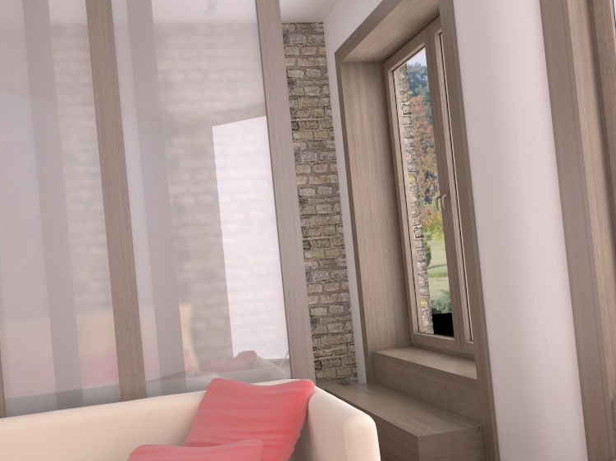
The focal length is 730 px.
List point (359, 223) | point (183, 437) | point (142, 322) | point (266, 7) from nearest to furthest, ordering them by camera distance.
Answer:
1. point (183, 437)
2. point (142, 322)
3. point (266, 7)
4. point (359, 223)

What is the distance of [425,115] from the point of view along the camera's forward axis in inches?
203

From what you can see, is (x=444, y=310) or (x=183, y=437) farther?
(x=444, y=310)

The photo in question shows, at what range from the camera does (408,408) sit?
454cm

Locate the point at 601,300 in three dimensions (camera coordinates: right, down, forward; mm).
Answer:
(1292, 310, 3181)

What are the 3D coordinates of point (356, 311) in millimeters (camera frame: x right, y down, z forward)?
(398, 667, 5958)

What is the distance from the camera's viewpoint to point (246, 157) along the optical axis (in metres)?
3.08

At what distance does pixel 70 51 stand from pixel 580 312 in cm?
244

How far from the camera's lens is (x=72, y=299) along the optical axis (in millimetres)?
2917

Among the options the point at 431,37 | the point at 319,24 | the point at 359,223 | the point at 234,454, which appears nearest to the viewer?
the point at 234,454

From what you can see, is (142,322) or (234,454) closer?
(234,454)

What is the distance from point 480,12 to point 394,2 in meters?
1.08

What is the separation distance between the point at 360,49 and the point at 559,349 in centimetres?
297

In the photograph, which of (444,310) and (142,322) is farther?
(444,310)

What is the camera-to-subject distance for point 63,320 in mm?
2904

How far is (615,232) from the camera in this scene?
3.48m

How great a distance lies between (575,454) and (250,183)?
1895mm

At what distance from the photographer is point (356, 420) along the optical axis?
6.72 ft

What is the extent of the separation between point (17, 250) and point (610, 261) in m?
2.61

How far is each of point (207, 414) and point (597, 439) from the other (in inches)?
68.7

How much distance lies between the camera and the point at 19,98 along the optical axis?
115 inches

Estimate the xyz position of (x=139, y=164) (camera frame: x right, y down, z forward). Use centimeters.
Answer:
(-69, -27, 297)

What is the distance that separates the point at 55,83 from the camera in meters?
2.96
